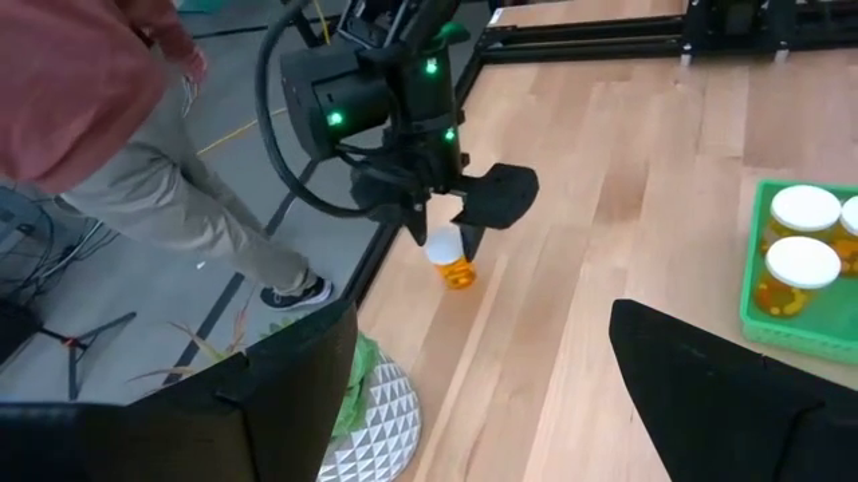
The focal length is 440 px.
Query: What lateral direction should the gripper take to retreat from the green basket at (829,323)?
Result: left
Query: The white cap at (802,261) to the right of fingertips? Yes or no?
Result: Yes
